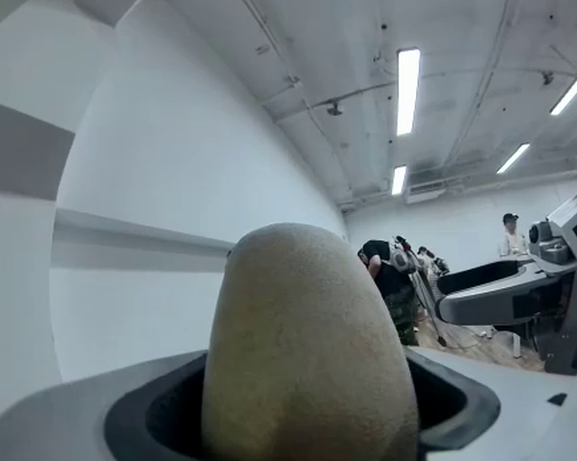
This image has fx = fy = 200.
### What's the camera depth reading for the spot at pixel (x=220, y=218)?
~111 cm

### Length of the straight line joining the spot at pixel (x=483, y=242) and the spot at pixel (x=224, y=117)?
~600 cm

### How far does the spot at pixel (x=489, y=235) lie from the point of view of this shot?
~370 cm

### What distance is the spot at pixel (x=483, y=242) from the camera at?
~375 cm

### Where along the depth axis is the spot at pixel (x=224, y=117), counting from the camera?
~137 cm

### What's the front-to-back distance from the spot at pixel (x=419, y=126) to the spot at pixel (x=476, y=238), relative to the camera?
~95 cm

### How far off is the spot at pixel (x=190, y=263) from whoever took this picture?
~103 cm

